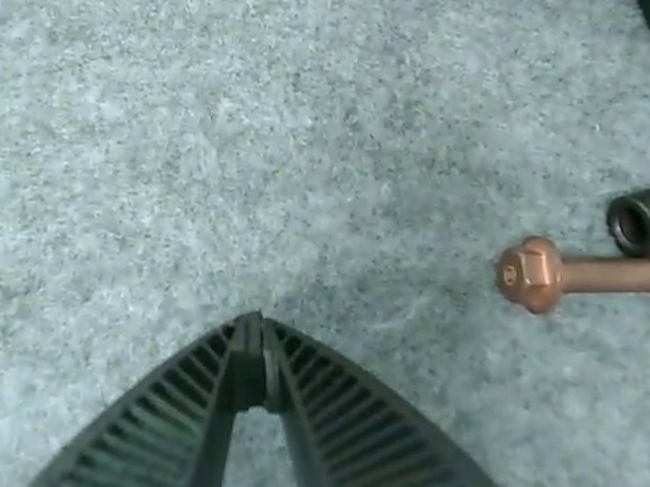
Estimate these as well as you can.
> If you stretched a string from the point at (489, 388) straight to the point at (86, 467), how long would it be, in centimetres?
10.9 cm
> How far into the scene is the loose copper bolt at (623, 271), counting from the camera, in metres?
0.164 m
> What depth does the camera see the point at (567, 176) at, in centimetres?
18.6 cm
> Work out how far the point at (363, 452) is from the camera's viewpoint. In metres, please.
0.091 m
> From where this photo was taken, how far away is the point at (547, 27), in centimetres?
20.3 cm
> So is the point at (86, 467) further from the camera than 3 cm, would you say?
yes
